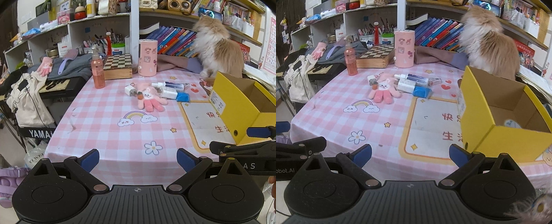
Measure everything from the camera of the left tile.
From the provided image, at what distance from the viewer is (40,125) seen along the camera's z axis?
1.820 feet

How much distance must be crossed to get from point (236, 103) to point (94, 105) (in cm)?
42.8

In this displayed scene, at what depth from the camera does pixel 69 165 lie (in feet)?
0.258

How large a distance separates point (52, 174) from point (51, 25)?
3.255 ft

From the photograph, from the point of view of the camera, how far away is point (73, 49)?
24.86 inches

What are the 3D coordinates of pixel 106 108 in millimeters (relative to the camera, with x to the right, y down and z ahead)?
(-98, -33, 386)

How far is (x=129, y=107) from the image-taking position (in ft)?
1.270

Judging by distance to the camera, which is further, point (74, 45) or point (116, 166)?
point (74, 45)

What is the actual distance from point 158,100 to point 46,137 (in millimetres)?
945

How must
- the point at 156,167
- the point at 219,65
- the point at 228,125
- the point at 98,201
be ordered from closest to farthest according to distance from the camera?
the point at 98,201
the point at 156,167
the point at 228,125
the point at 219,65

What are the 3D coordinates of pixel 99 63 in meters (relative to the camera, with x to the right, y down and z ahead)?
(-0.139, -0.198, 0.417)

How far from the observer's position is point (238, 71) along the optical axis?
0.463 meters

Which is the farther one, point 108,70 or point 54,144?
point 108,70

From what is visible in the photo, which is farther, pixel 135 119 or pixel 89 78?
pixel 89 78

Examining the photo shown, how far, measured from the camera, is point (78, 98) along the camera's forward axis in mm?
432

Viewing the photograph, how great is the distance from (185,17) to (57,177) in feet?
2.709

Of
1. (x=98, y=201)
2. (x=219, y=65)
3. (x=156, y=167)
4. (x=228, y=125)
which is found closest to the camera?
(x=98, y=201)

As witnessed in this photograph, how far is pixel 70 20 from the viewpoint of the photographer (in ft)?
1.792

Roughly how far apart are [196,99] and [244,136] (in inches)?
8.72

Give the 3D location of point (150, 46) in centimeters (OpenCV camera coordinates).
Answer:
(4.8, -29.6, 46.8)

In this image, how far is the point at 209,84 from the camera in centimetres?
53.9

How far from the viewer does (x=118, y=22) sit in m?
0.733

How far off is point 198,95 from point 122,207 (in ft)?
1.605
